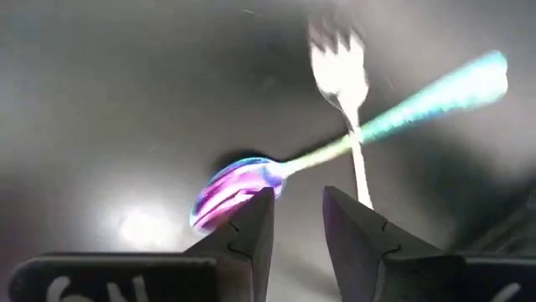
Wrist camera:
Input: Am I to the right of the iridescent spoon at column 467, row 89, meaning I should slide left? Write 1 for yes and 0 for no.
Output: 0
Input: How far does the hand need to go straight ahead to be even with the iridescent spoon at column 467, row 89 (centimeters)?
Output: 6.3 cm from the fingertips.
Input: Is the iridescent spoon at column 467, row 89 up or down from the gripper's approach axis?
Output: Shift up.
